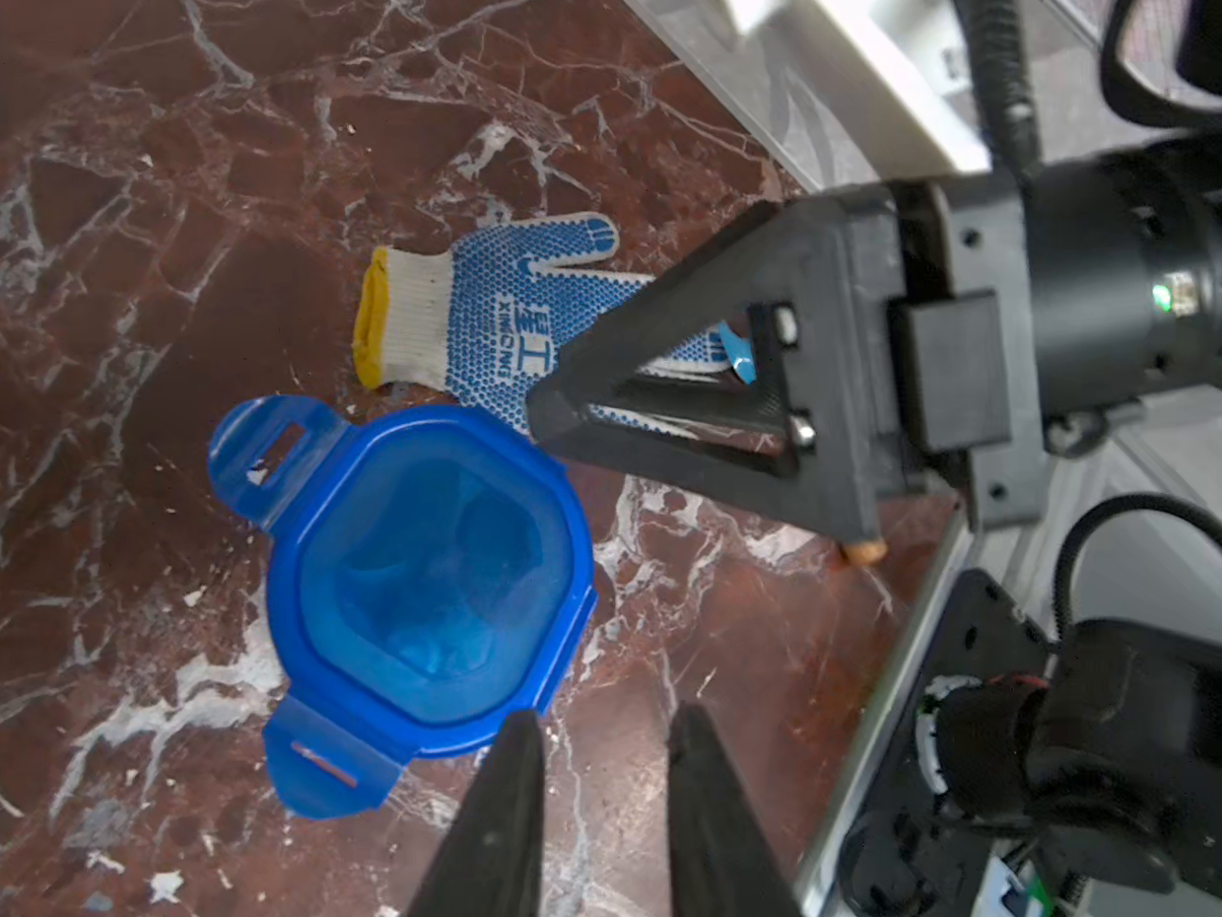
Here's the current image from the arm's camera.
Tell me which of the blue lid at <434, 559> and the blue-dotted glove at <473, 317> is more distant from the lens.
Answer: I'd go with the blue-dotted glove.
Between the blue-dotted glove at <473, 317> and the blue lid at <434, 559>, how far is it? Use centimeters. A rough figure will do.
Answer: I get 20 centimeters.
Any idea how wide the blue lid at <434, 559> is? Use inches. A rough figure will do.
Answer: Roughly 3 inches.
